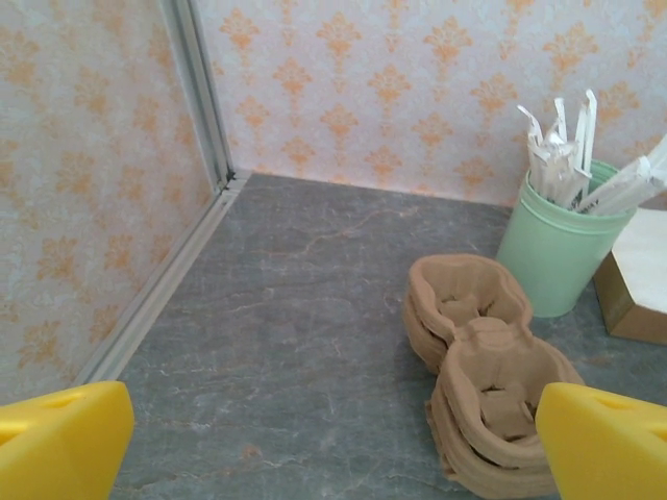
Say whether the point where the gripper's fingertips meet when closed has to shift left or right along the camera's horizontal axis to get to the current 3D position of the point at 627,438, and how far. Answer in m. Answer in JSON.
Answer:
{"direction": "right", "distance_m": 0.048}

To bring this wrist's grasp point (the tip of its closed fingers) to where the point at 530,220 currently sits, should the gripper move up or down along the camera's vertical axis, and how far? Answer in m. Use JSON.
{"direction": "up", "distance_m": 0.066}

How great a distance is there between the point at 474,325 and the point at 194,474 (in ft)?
0.948

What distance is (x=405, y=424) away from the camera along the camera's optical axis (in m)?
0.402

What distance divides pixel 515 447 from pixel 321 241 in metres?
0.373

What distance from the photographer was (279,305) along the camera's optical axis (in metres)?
0.509

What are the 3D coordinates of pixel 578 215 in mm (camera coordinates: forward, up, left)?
(377, 33, -232)

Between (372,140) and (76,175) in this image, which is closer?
(76,175)

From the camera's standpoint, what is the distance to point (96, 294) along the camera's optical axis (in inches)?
20.16

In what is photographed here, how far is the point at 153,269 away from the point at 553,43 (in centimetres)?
61.7

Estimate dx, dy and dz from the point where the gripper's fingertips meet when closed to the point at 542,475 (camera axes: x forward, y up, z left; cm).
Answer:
(19.4, -12.4, -15.0)

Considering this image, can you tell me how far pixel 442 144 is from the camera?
61.4 cm

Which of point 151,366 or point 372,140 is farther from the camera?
point 372,140

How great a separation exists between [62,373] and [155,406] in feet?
0.482

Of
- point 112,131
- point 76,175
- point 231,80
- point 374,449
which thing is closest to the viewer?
point 374,449

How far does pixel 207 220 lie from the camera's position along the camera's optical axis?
636mm

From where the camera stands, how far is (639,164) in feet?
1.038

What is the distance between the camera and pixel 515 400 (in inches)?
13.44

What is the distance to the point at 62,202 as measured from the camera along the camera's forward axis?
44.1 centimetres

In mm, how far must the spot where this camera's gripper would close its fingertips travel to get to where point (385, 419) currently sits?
344

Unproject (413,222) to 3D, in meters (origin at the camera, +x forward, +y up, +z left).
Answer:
(0.609, 0.042, -0.126)

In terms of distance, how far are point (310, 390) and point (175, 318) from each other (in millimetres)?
193

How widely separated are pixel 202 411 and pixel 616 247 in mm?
514

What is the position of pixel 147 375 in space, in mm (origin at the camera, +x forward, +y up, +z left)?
(448, -137, 199)

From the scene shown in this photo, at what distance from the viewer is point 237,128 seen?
0.689 metres

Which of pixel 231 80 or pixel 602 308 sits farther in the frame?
pixel 231 80

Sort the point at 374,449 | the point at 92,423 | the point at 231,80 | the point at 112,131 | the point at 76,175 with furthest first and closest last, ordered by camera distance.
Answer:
the point at 231,80 > the point at 112,131 > the point at 76,175 > the point at 374,449 > the point at 92,423
